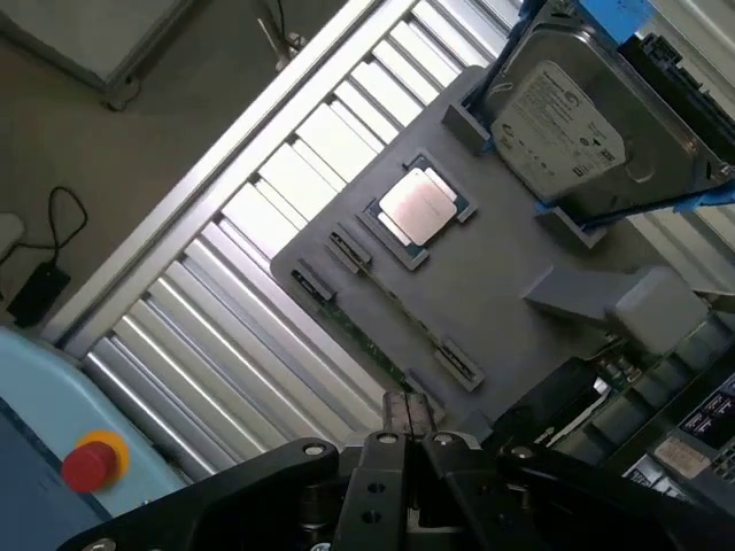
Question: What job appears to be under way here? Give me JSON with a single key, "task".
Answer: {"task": "handling or sorting computer parts with a robot gripper"}

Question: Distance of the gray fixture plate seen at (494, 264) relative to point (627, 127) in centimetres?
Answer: 14.2

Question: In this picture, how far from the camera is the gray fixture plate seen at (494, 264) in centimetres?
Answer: 31.8

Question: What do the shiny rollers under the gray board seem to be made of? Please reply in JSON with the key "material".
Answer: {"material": "metal"}

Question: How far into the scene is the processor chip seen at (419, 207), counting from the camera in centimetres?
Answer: 30.4

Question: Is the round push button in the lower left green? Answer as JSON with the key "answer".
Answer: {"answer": "no"}

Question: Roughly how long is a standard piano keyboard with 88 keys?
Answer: A standard 88-key piano keyboard is a little over 1.2 metres long.

